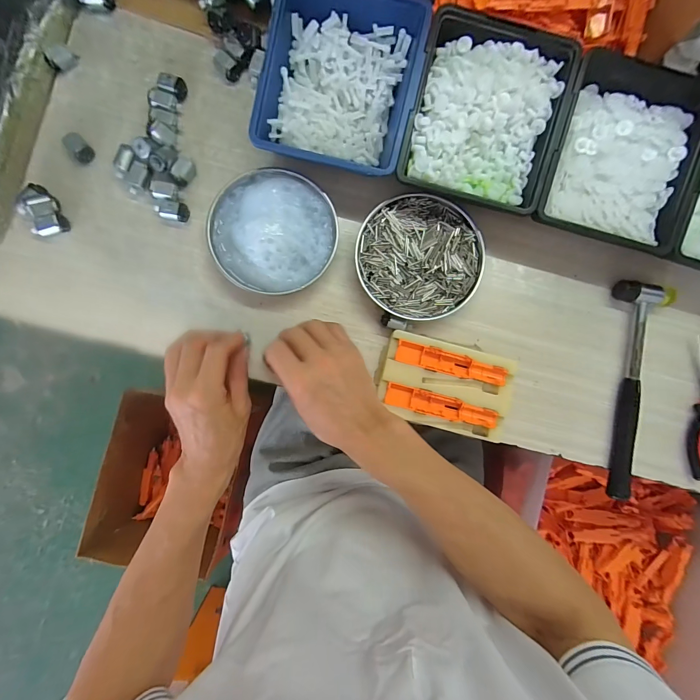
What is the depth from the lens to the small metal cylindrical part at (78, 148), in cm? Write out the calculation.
Opposite edges: (65, 135), (90, 162)
Physical size parallel to the image plane ≈ 4.0 cm
Size in the image = √((90 − 65)² + (162 − 135)²) = 37 px
Focal length ≈ 350 px
Depth = focal length × physical size / size in the image = 350 × 4.0 / 37 = 37.8 cm
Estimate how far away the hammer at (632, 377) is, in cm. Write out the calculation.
Opposite edges: (657, 285), (608, 496)
Physical size parallel to the image plane ≈ 23.8 cm
Size in the image = √((657 − 608)² + (496 − 285)²) = 217 px
Depth = focal length × physical size / size in the image = 350 × 23.8 / 217 = 38.4 cm
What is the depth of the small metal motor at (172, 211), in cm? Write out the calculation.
Opposite edges: (156, 208), (190, 213)
Physical size parallel to the image plane ≈ 3.7 cm
Size in the image = √((190 − 156)² + (213 − 208)²) = 34 px
Depth = focal length × physical size / size in the image = 350 × 3.7 / 34 = 38.1 cm
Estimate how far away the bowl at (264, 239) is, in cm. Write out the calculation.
Opposite edges: (205, 231), (338, 231)
Physical size parallel to the image plane ≈ 14.2 cm
Size in the image = 338 − 205 = 133 px
Depth = focal length × physical size / size in the image = 350 × 14.2 / 133 = 37.4 cm
